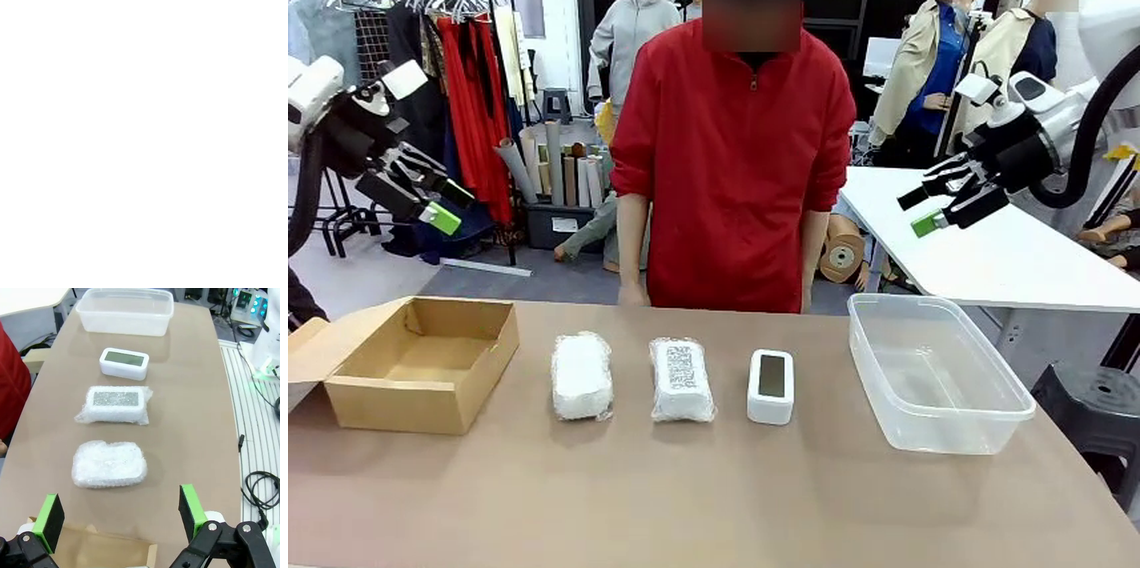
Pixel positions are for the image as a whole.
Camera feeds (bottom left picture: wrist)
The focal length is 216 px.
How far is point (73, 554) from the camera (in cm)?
40.6
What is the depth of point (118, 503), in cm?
45.9
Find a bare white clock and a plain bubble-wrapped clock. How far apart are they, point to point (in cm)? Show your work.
Bare white clock: at (125, 363), depth: about 58.3 cm
Plain bubble-wrapped clock: at (109, 464), depth: about 43.5 cm
Difference in the image plane: about 26.3 cm
Depth difference = 58.3 - 43.5 = 14.8 cm
Total distance = sqrt(difference in the image plane^2 + depth difference^2) = sqrt(26.3^2 + 14.8^2) = 30.2 cm
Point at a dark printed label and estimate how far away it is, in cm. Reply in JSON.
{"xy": [116, 398], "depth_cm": 51.6}
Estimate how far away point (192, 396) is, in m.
0.58
